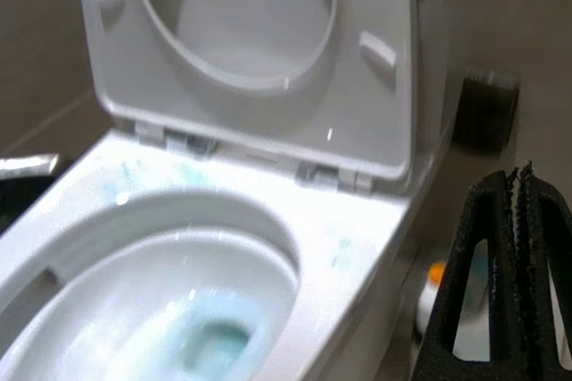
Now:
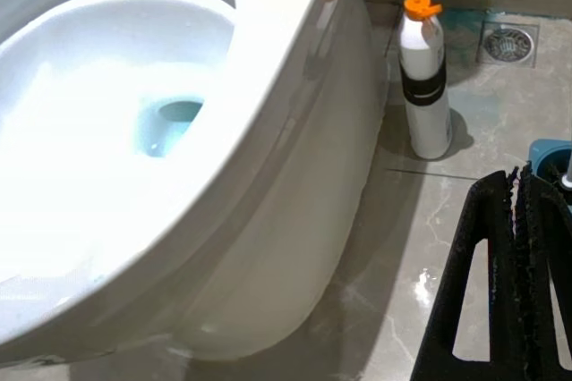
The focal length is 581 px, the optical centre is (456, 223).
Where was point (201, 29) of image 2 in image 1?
[260, 273]
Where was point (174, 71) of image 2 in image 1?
[226, 297]
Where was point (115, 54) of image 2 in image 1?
[184, 277]
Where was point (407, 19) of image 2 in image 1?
[428, 286]
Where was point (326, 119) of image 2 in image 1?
[342, 356]
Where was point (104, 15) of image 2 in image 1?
[185, 248]
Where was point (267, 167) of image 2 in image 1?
out of view
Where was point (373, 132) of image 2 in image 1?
[378, 359]
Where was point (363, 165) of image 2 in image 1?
out of view
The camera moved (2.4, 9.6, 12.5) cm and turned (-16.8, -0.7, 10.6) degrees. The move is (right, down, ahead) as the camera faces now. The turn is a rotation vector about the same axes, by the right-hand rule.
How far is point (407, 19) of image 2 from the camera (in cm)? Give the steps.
In image 1: (428, 286)
Lens distortion: small
With the camera's turn undone = (428, 286) rotated by (16.8, 0.7, -10.6) degrees = (431, 119)
Disparity in y = 119 − 19 = 100 px
Pixels from centre = 119 − 223 = -104 px
Depth = (focal length × move down − pixels from centre × move ahead) ÷ disparity = (581 × 9.6 − (-104) × 12.5) ÷ 100 = (5577.6 − (-1300)) ÷ 100 = 6877.6 ÷ 100 = 68.8 cm
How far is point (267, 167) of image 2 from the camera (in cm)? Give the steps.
In image 1: out of view, so can't triangulate
Estimated depth ≈ 48.2 cm
